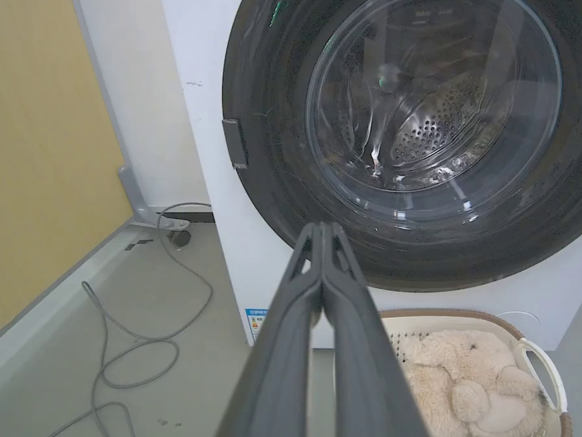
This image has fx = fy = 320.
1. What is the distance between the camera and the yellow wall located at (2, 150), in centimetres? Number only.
73.7
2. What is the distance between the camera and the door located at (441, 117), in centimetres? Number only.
41.4
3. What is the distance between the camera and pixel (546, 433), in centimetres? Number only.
36.4
